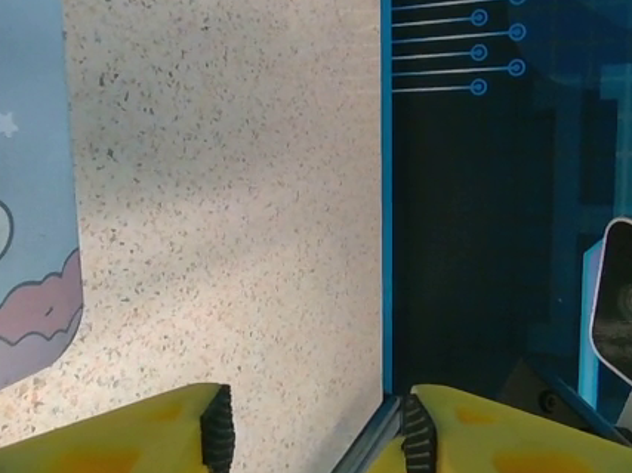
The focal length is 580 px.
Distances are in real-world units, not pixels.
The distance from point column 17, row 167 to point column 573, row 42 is 23 inches.
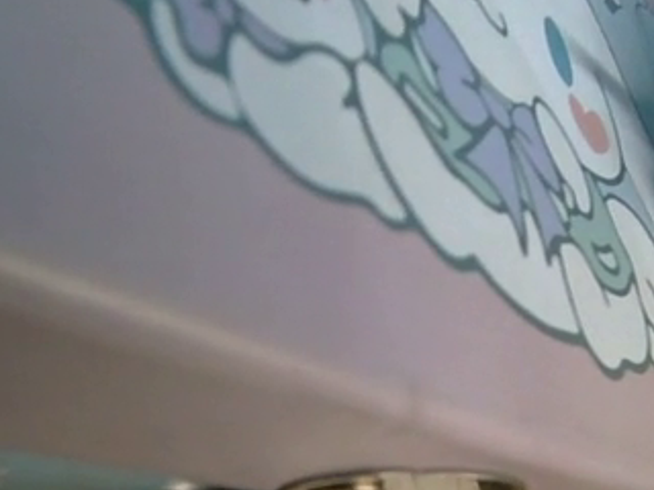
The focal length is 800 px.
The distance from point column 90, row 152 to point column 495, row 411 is 1 inch.
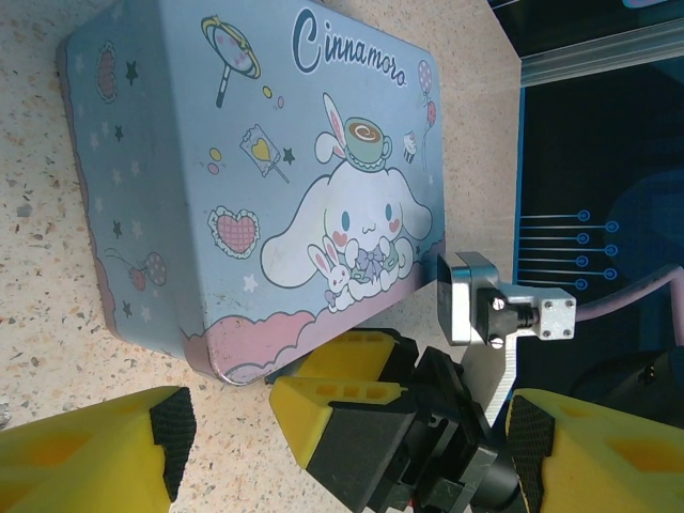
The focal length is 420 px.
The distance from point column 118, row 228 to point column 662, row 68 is 31 inches.
